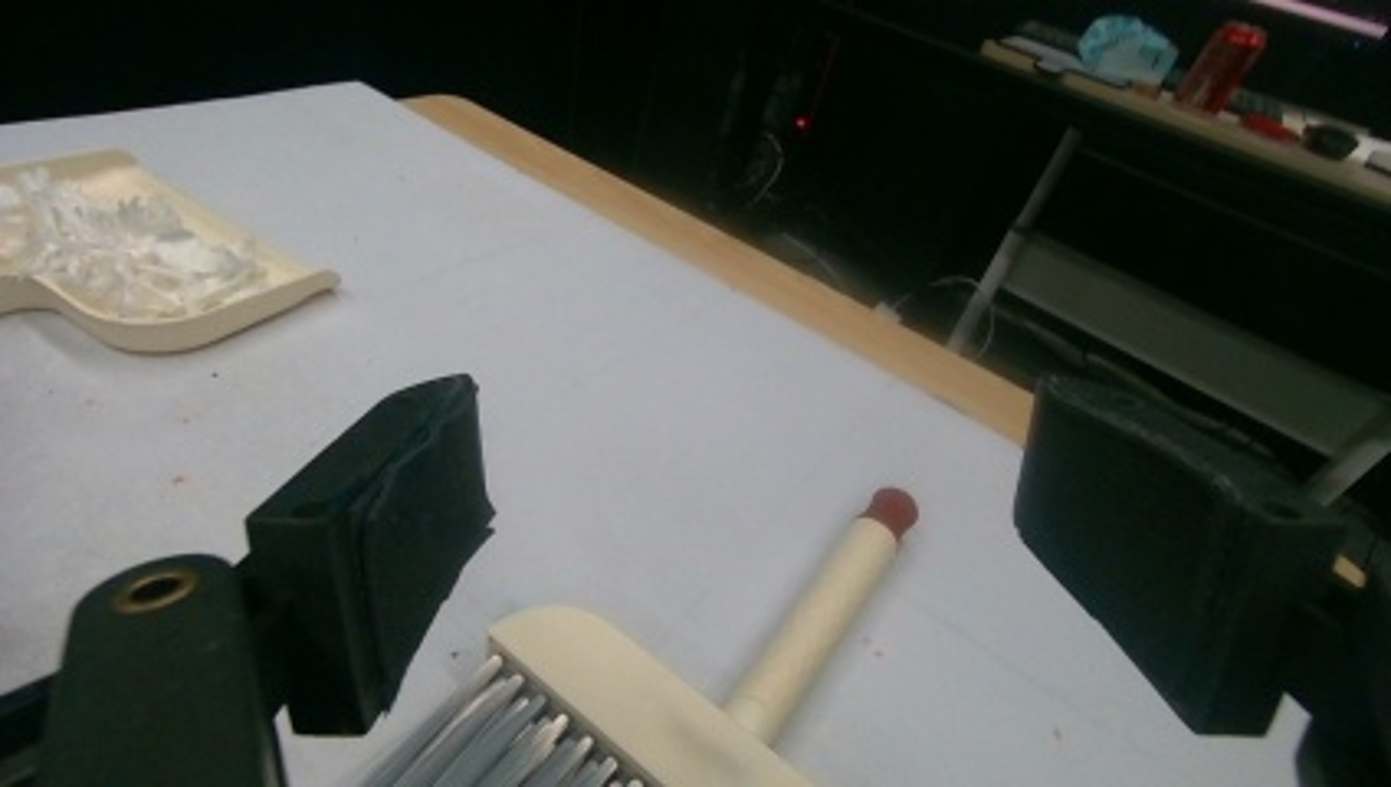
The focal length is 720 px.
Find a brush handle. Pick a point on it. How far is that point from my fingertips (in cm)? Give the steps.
Where the fingertips would meet: at (750, 434), depth ≈ 11.2 cm
Brush handle: at (766, 696), depth ≈ 23.5 cm
Forward = object depth - fingertip depth = 23.5 - 11.2 = 12.3 cm
Right of the fingertips ≈ 1.5 cm
Down from the fingertips ≈ 9.4 cm
Straight-line distance = √(forward² + right² + down²) = √(12.3² + 1.5² + 9.4²) = 15.6 cm
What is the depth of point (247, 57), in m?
0.933
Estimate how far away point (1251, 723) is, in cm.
7.0
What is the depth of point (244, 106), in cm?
52.4
